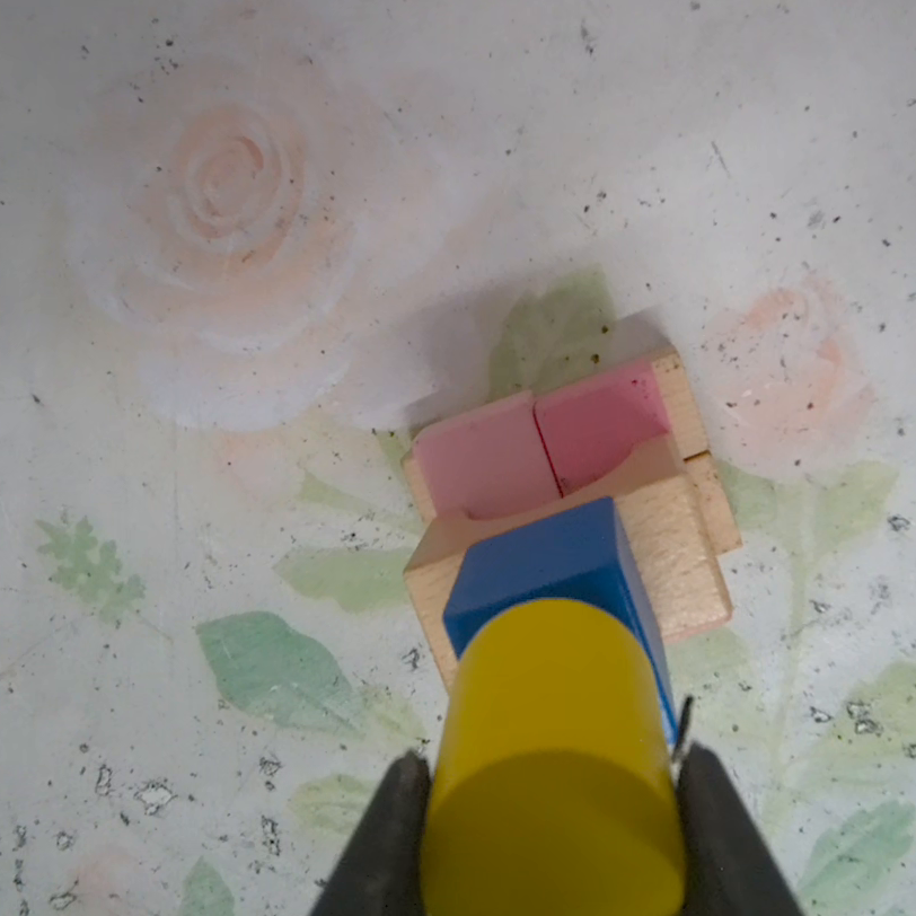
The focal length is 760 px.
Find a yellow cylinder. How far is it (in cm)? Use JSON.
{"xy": [554, 848], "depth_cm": 8.0}
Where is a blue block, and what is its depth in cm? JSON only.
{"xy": [562, 556], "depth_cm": 12.5}
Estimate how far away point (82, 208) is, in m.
0.202
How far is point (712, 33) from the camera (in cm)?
18.6
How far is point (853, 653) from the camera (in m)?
0.209
